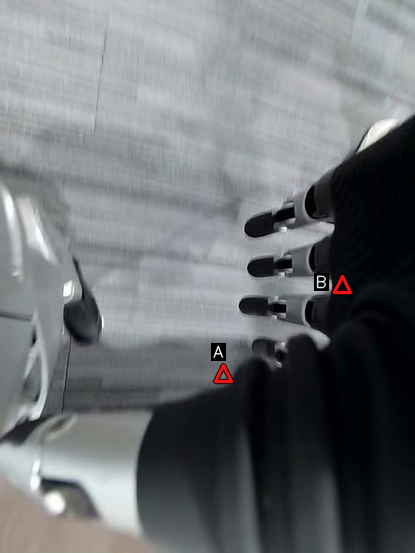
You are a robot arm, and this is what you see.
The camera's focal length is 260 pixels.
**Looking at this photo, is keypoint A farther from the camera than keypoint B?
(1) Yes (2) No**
(1) Yes

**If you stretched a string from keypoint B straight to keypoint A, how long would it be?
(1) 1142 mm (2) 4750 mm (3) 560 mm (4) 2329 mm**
(3) 560 mm

